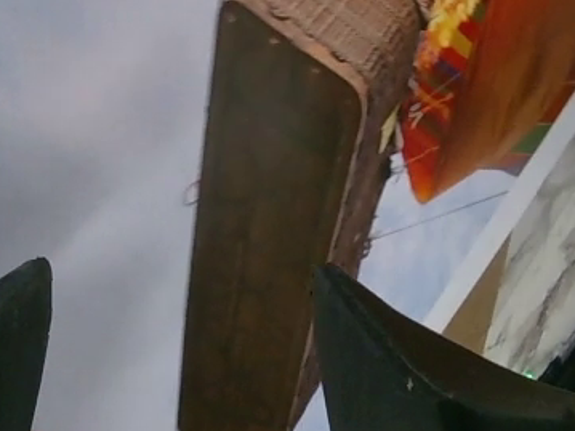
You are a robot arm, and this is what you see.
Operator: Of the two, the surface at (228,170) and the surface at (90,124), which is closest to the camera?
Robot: surface at (90,124)
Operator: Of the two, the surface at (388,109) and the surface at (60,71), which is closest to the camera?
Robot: surface at (60,71)
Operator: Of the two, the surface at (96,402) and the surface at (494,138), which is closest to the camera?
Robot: surface at (96,402)
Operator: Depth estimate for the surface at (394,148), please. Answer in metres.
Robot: 0.263
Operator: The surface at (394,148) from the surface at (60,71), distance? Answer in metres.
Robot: 0.143
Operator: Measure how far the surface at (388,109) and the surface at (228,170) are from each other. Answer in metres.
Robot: 0.078
